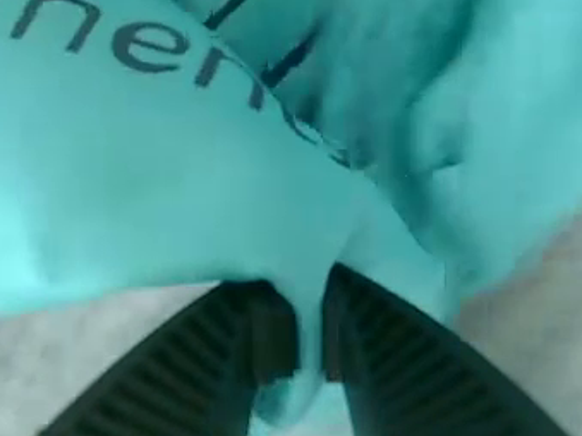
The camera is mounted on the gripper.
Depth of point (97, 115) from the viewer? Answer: 4.7 in.
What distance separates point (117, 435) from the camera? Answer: 3.7 in.
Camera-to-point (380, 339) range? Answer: 4.4 in.
